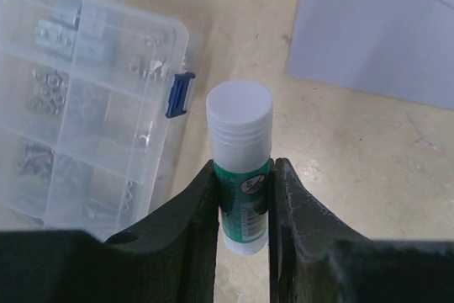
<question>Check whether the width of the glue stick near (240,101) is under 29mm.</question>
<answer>yes</answer>
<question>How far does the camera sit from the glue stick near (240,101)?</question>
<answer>around 11.2cm</answer>
